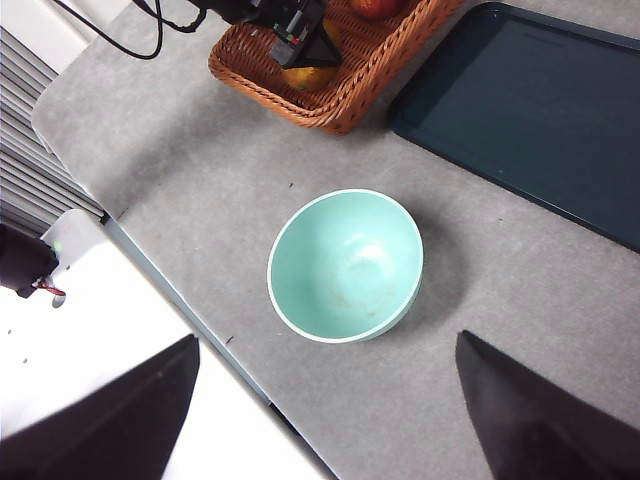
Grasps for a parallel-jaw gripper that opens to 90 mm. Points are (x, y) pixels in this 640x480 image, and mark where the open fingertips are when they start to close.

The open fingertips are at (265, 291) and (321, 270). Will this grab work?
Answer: Yes

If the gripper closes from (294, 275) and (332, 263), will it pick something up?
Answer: No

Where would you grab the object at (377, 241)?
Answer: [[286, 335], [335, 291]]

